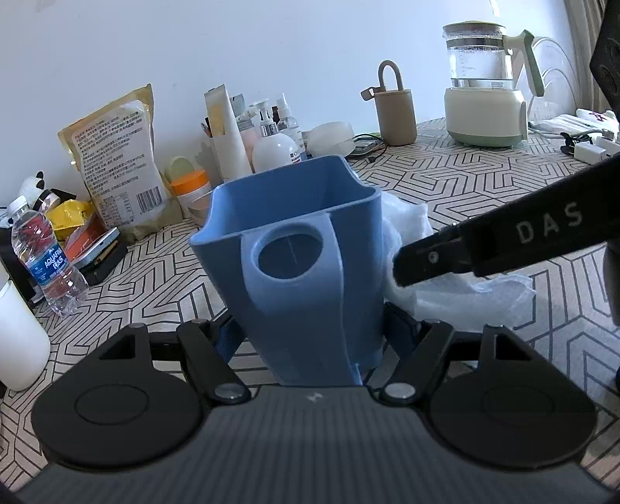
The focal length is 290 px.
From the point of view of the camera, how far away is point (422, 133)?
52.3 centimetres

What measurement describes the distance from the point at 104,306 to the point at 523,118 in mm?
603

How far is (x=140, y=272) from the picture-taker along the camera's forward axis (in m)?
0.28

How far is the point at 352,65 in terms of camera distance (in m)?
0.51

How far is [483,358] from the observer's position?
0.07 metres

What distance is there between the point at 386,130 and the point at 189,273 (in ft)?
1.28

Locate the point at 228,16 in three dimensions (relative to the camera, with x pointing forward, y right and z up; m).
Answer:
(0.382, -0.150, 0.400)

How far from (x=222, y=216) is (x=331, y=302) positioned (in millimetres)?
72

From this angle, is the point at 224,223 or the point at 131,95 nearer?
the point at 224,223

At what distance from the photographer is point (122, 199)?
32.6 cm

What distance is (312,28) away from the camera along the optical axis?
0.45m

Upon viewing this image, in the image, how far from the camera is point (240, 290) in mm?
92

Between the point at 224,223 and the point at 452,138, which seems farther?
the point at 452,138

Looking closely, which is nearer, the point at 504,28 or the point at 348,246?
the point at 348,246

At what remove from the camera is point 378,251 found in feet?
0.32

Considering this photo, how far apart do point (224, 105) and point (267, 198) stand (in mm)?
254

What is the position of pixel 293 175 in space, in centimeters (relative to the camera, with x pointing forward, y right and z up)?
(13.7, -1.0, 3.2)

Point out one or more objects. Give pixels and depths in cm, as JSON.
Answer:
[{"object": "patterned worktop", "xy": [484, 186], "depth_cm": 28.0}]
